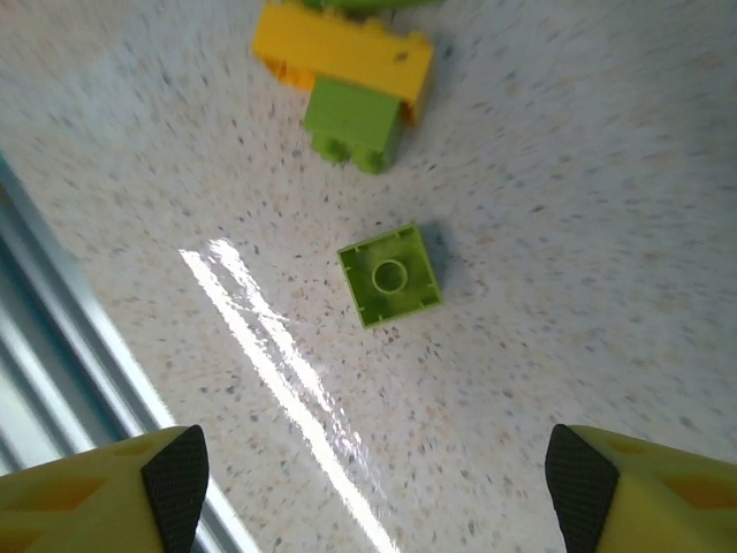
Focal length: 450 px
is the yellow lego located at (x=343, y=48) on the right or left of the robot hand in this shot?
left

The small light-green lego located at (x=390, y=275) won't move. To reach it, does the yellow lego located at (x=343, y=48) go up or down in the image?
down

